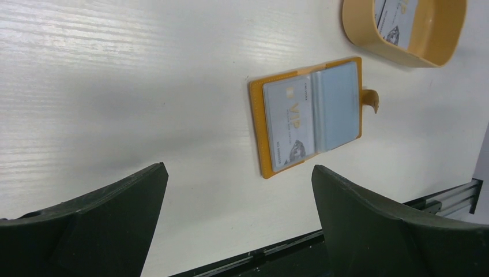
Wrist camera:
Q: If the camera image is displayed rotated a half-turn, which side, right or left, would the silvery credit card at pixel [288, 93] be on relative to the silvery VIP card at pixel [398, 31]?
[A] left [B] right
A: [B]
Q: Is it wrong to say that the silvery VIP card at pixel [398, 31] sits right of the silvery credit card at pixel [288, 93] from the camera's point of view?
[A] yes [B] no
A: [B]
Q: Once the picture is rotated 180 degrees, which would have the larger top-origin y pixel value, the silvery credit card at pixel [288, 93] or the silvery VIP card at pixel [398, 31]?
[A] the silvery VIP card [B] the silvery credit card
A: [A]
